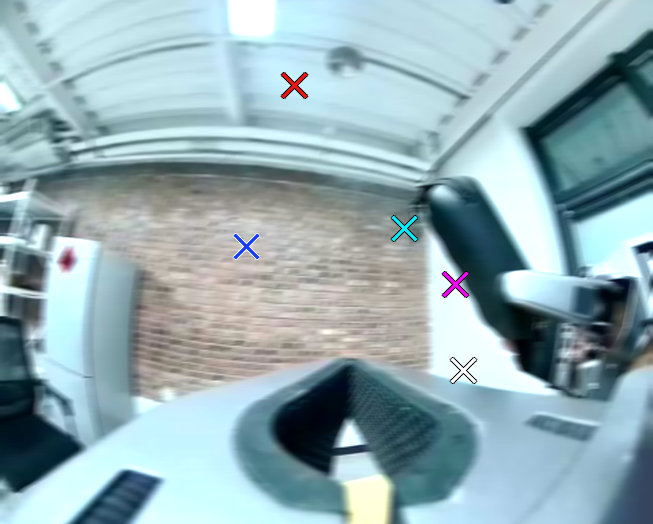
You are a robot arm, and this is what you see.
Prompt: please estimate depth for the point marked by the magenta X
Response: Approximately 148 cm.

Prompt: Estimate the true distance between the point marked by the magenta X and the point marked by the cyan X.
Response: Approximately 73 cm.

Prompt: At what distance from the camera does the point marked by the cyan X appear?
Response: Approximately 189 cm.

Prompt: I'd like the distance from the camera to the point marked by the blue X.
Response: Approximately 162 cm.

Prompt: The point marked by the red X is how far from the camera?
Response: Approximately 128 cm.

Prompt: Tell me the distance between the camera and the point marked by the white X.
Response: Approximately 126 cm.

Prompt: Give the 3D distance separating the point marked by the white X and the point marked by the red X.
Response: Approximately 259 cm.

